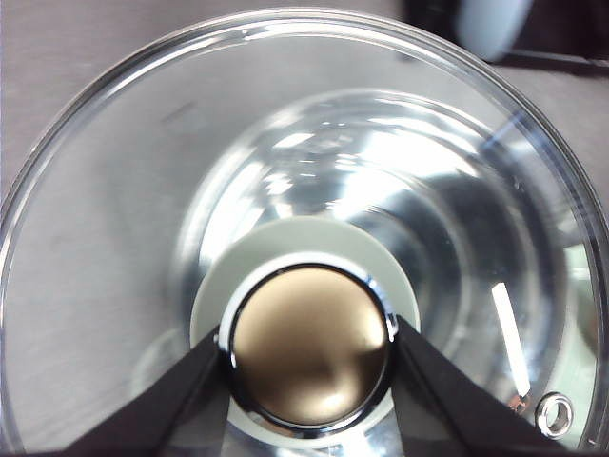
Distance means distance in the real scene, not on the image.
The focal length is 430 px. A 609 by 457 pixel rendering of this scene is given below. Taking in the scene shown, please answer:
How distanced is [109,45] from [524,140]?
379mm

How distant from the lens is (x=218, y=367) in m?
0.10

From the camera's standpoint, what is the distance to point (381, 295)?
0.11 meters

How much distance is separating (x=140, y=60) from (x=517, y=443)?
161mm

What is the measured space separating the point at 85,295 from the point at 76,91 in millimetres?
182

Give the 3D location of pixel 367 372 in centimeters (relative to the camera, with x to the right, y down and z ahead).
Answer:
(1.2, 3.5, 10.4)

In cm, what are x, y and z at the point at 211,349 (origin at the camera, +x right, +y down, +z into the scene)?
(-2.5, 3.0, 10.5)

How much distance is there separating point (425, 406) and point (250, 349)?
0.140ft

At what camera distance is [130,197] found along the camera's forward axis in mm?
382

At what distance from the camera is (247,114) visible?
1.350 feet

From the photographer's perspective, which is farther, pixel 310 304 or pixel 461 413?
pixel 310 304

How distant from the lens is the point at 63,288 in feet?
1.19

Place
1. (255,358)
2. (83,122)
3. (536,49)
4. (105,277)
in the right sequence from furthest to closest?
(536,49), (105,277), (83,122), (255,358)

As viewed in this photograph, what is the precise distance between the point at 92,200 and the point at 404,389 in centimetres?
35.9

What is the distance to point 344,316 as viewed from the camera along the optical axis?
106mm

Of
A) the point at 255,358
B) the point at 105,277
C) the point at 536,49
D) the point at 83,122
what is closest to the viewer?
the point at 255,358

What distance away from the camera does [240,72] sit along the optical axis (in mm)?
417

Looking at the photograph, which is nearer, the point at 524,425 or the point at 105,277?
the point at 524,425

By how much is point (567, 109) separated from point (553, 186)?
34.4 centimetres

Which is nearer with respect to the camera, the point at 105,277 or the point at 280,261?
the point at 280,261

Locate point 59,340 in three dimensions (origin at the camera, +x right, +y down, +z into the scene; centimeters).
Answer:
(-21.1, 9.3, 35.7)

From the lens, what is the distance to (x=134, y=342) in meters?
0.36

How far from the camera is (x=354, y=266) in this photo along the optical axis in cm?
10.9
